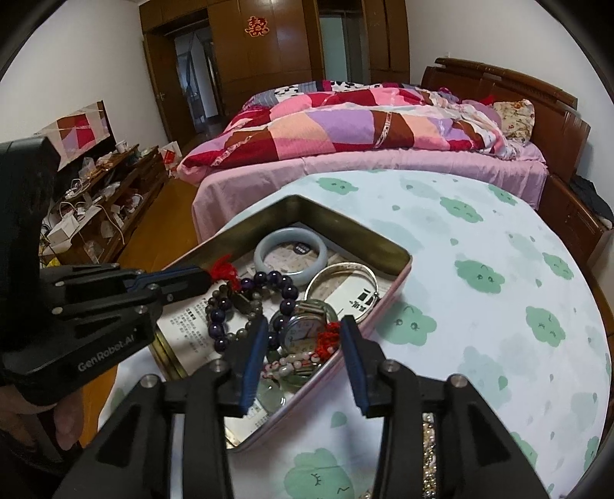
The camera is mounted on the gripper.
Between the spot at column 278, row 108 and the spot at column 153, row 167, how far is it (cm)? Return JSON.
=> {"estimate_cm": 147.9}
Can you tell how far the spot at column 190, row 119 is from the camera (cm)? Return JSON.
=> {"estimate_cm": 311.9}
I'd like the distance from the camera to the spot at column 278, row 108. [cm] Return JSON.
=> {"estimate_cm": 93.9}
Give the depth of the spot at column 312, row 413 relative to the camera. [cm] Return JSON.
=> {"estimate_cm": 14.2}
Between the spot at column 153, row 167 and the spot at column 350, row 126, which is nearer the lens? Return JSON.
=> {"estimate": "spot at column 350, row 126"}
